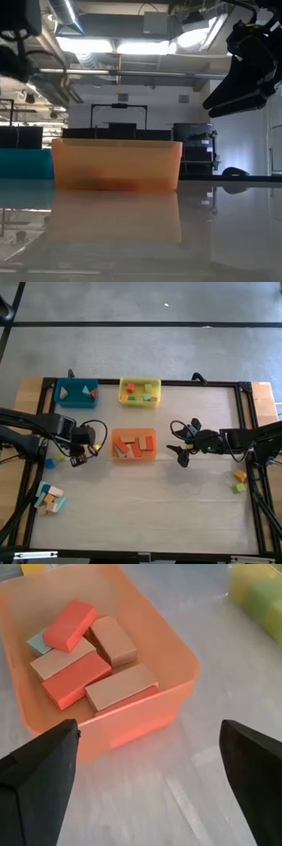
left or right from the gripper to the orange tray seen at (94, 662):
left
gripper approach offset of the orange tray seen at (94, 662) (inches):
6.6
